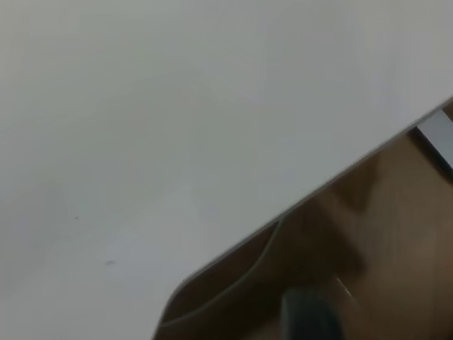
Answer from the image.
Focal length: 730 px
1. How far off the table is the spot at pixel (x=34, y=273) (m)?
0.000
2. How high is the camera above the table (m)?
0.452
